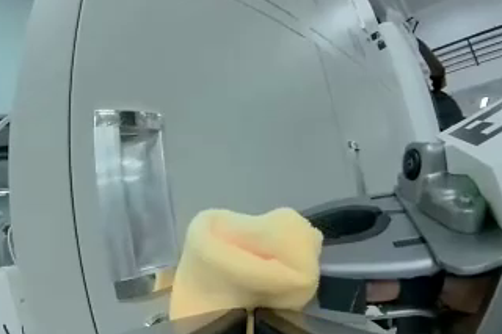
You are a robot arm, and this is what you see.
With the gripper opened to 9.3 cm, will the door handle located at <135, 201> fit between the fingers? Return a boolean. True
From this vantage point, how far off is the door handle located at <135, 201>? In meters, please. ~0.129 m
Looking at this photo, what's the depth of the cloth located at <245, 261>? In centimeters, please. ~8.0 cm
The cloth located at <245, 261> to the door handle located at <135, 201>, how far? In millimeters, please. ~84 mm
